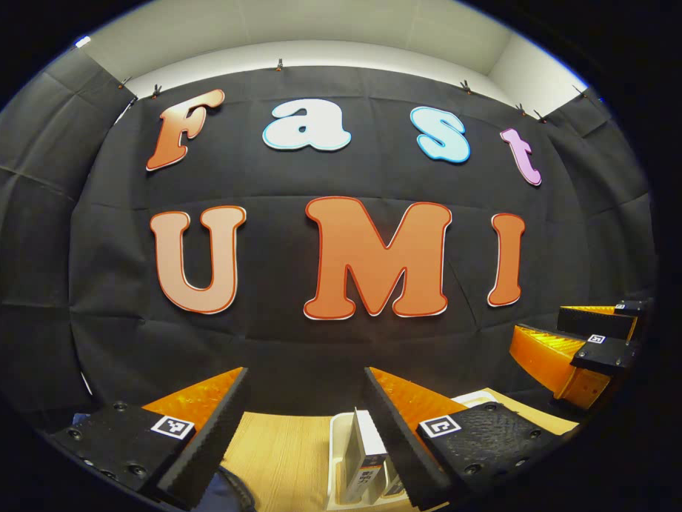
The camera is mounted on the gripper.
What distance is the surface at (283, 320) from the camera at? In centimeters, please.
55.4 centimeters

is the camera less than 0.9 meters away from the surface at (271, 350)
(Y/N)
Y

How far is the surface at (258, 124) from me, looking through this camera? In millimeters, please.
554 millimeters

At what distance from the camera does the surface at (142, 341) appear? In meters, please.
0.502 meters

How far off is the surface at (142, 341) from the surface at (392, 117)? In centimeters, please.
110.6 centimeters

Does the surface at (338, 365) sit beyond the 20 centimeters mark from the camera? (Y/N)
Y

